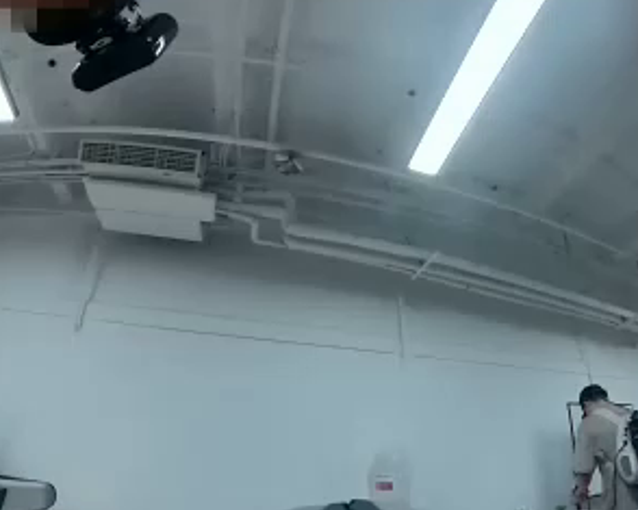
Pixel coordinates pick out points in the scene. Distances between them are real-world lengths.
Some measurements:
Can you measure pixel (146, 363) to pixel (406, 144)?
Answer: 2.67 m
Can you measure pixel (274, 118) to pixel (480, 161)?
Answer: 1.87 m
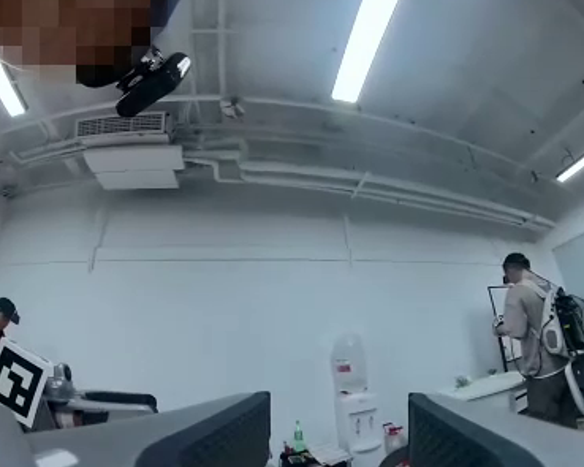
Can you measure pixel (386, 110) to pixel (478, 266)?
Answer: 2.34 m
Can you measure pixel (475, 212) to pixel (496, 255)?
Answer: 0.89 m
